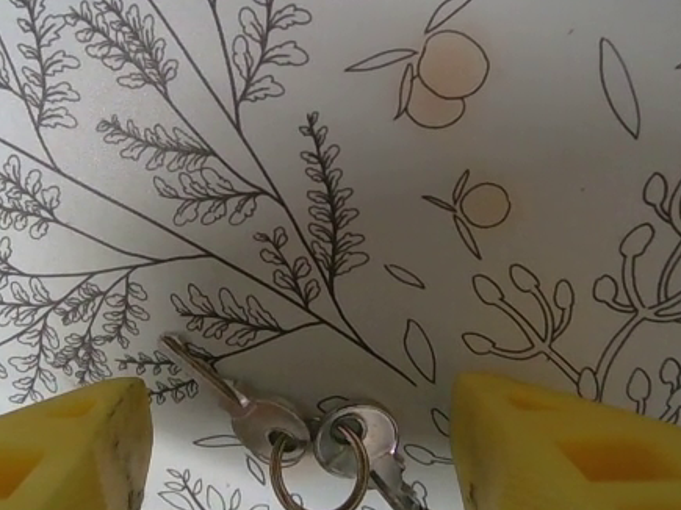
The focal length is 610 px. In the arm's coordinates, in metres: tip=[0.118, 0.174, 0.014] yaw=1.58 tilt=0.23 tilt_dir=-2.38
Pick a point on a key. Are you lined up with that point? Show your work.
Key: pixel (370, 420)
Spot straight below the gripper: (305, 382)
Error right in the image ≈ 0.011 m
Error up in the image ≈ -0.006 m
Image right, in the arm's axes = (cos(yaw), sin(yaw)) = (cos(1.58), sin(1.58)) = (-0.009, 1.000)
Image up, in the arm's axes = (-sin(yaw), cos(yaw)) = (-1.000, -0.009)
Move = error right * image right + error up * image up = 0.011 * (-0.009, 1.000) + (-0.006) * (-1.000, -0.009) = (0.006, 0.011) m
New position = tip + move = (0.118, 0.174) + (0.006, 0.011) = (0.124, 0.185) m
Length of the move = sqrt(0.006^2 + 0.011^2) = 0.013 m
Lined up (within 0.02 m)? 0.013 < 0.02, so yes
